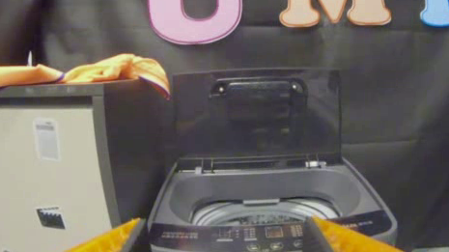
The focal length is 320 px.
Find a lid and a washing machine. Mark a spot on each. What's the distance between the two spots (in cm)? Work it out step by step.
Lid: at (253, 114), depth ≈ 62.9 cm
Washing machine: at (262, 175), depth ≈ 60.7 cm
Difference across the image ≈ 13.9 cm
Depth difference = 62.9 − 60.7 = 2.2 cm
Distance = √(difference across the image² + depth difference²) = √(13.9² + 2.2²) = 14.1 cm
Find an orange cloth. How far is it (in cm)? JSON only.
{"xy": [125, 66], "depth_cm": 46.3}
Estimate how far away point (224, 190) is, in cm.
60.5
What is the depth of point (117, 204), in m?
0.367
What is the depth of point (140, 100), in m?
0.481
